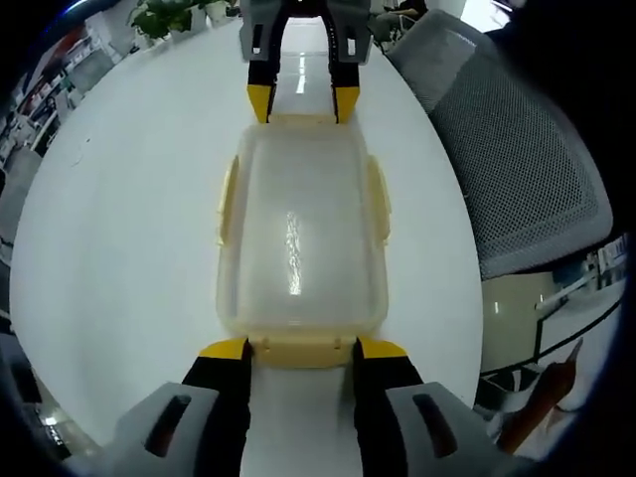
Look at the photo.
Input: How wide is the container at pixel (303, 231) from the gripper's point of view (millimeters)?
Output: 112 millimeters
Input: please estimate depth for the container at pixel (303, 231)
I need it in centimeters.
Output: 13.6 centimeters
